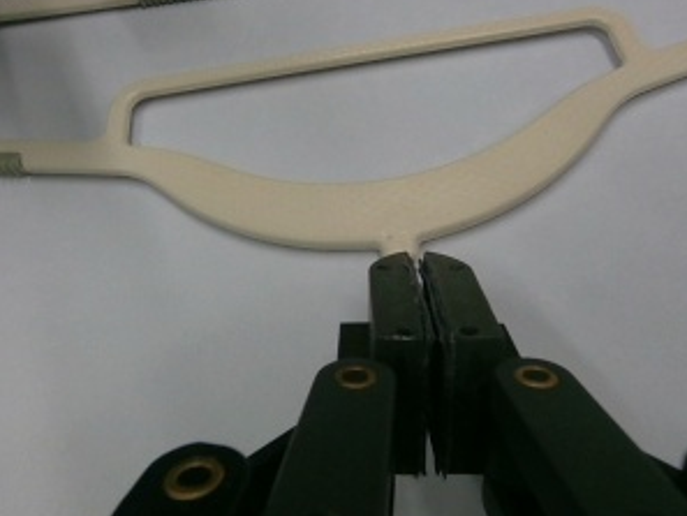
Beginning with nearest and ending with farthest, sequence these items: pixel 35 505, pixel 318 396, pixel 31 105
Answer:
pixel 318 396, pixel 35 505, pixel 31 105

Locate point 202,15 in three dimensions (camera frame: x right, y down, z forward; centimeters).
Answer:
(-4.8, -8.4, 17.7)

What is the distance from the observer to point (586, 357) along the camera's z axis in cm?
8.6

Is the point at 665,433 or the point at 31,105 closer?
the point at 665,433

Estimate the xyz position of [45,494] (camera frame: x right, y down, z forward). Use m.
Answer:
(-0.052, 0.041, 0.089)

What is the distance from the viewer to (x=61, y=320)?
4.22 inches

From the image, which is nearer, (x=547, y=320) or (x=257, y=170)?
(x=547, y=320)

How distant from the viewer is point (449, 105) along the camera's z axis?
0.142 m

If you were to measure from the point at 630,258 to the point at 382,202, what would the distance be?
5.1 cm

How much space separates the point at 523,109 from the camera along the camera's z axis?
13.8 centimetres

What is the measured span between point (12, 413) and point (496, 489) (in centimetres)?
8.8

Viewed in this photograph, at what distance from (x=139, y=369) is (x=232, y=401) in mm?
20

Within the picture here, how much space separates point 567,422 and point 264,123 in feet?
0.389

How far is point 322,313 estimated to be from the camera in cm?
9.8

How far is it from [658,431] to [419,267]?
0.049 metres

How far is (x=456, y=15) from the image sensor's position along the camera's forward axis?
160 mm

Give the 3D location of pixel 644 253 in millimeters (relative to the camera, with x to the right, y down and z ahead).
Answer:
(59, -1, 94)

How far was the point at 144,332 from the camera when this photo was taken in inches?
4.01

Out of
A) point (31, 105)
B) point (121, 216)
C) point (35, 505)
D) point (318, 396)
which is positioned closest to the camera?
point (318, 396)

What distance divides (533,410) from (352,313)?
44 millimetres

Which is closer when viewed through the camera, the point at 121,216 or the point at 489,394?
the point at 489,394

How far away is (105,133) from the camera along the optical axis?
0.151 meters

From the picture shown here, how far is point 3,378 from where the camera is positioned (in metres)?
0.102
